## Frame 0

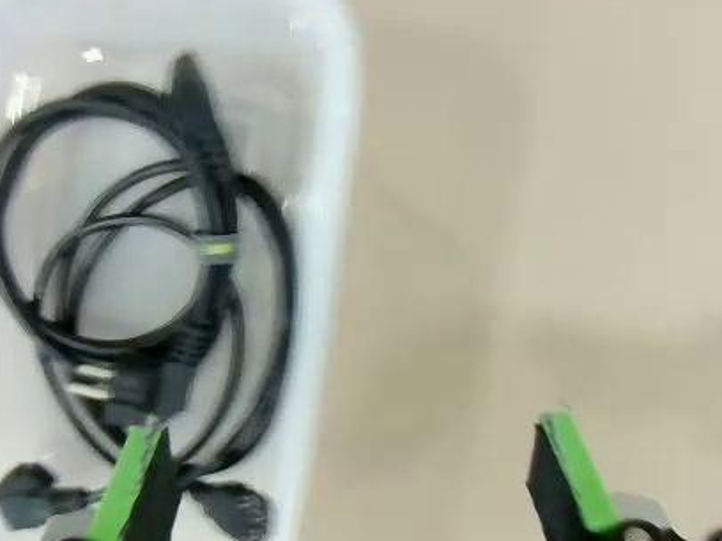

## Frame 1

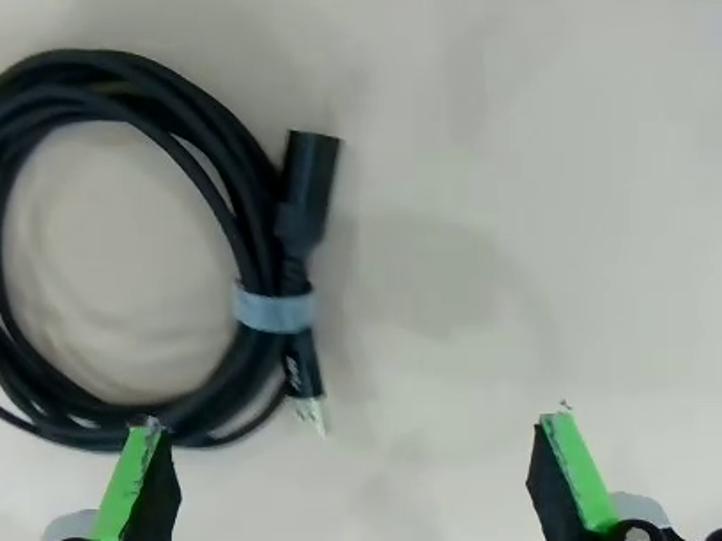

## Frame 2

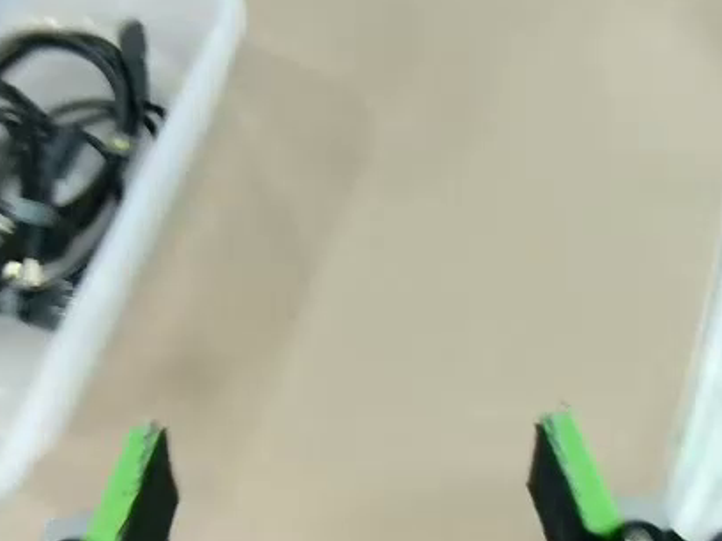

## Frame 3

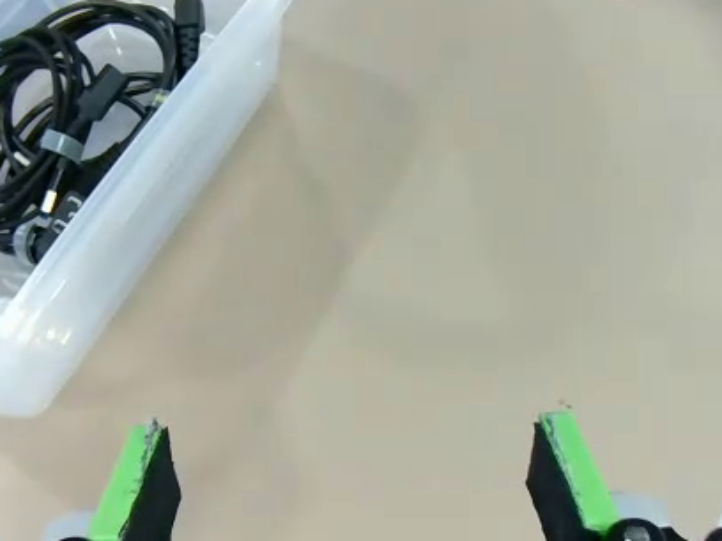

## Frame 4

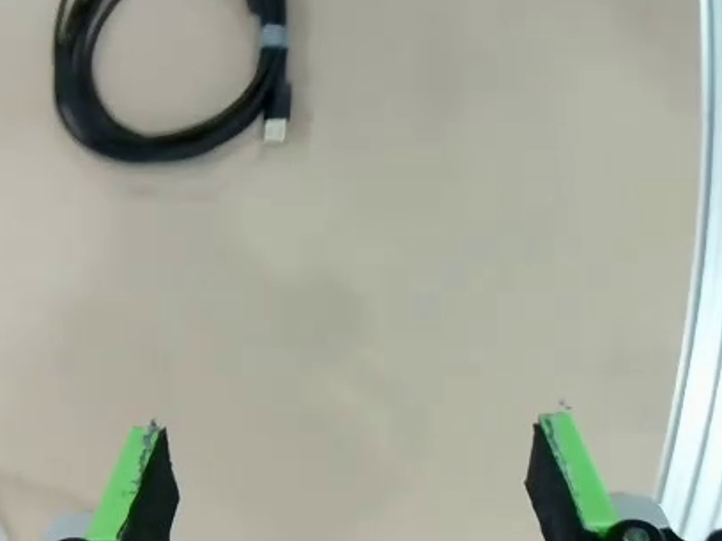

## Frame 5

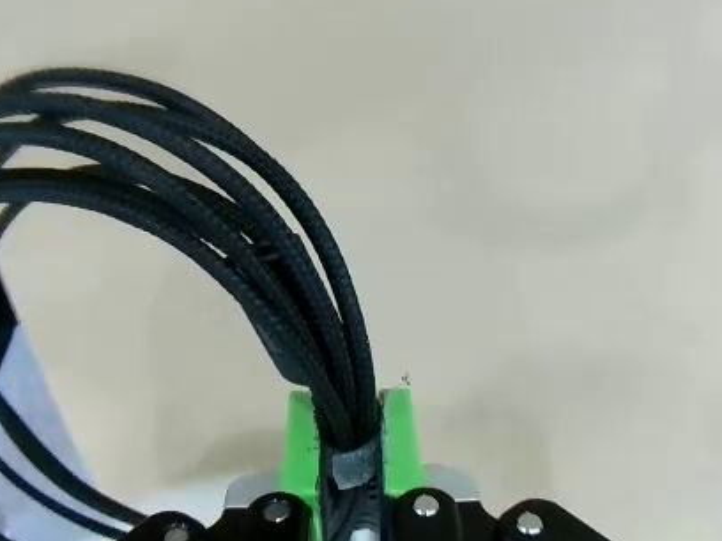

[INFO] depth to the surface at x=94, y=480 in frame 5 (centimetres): 42.5
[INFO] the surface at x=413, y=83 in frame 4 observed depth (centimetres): 33.6
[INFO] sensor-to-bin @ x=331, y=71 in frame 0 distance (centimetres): 20.7
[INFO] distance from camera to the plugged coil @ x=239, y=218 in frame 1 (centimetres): 18.0
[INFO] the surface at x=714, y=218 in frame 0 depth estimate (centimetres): 32.8
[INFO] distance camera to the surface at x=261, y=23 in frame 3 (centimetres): 32.4
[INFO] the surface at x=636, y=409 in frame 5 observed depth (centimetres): 36.0
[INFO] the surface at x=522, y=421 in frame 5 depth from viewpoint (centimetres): 37.0
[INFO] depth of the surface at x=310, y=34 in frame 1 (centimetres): 17.3
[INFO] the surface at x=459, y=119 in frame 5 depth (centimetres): 32.1
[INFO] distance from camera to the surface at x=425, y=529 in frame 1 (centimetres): 22.3
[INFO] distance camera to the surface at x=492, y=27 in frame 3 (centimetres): 45.8
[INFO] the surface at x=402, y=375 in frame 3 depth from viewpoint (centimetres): 36.2
